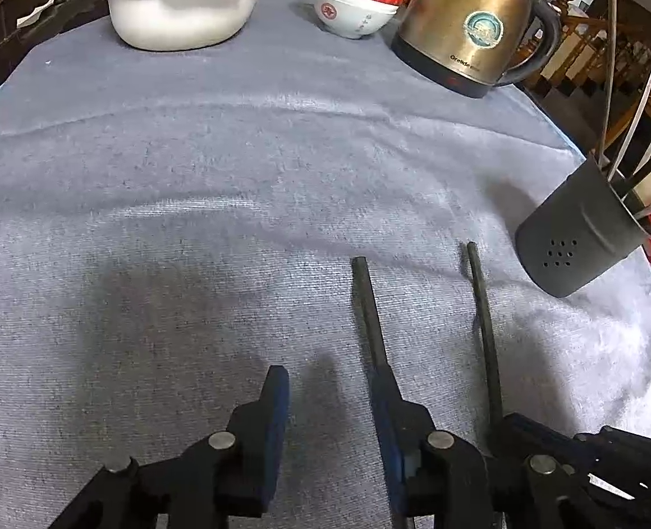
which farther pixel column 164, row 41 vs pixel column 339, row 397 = pixel column 164, row 41
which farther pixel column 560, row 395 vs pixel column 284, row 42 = pixel column 284, row 42
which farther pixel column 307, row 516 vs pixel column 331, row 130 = pixel column 331, row 130
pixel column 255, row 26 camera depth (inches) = 14
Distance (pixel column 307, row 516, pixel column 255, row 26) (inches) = 19
